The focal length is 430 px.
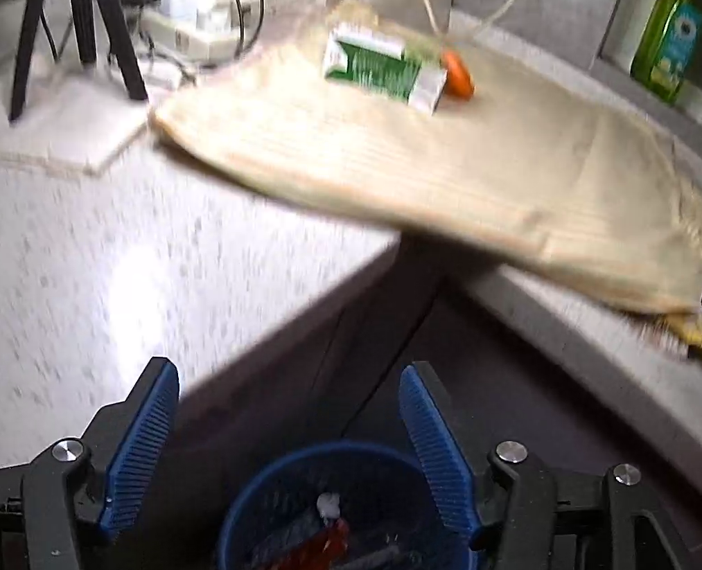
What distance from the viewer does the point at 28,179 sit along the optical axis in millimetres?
201

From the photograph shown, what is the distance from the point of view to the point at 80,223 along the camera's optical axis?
7.54 inches

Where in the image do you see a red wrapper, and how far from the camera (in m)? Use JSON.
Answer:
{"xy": [306, 569], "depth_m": 0.434}

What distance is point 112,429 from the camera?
0.078 metres

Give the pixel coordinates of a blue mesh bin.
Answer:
[348, 555]

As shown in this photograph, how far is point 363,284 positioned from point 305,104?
145 millimetres

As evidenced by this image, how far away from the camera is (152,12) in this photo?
364 millimetres

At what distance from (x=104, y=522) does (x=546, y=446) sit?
351 mm

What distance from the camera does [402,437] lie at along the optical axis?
0.457 meters

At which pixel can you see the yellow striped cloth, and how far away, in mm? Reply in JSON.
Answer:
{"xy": [424, 167], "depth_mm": 260}

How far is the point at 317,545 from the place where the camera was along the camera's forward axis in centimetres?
45.4

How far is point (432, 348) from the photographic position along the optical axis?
0.360 metres

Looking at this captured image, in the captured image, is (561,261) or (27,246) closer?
(27,246)

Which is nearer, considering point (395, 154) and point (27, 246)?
point (27, 246)

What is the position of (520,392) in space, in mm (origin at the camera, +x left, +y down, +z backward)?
(-138, 86, -316)

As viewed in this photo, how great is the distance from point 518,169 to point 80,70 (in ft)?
1.294

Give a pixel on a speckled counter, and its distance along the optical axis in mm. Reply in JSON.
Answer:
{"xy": [43, 271], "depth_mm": 166}

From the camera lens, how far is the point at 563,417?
0.971 ft

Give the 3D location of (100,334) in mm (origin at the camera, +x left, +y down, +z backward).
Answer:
(104, 23, -157)

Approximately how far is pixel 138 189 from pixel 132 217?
0.025 m
